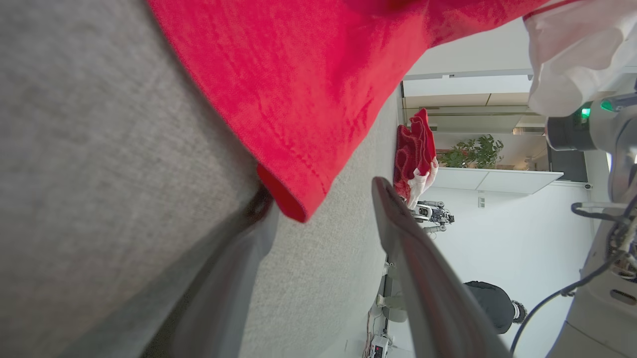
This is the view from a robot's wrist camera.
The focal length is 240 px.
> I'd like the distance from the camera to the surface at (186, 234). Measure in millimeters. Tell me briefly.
The surface at (186, 234) has a depth from the camera of 66 millimeters.
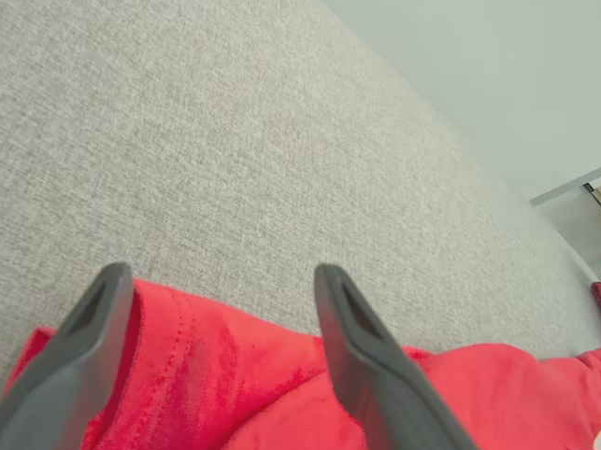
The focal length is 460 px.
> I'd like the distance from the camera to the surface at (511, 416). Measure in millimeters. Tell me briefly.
The surface at (511, 416) has a depth from the camera of 228 millimeters.
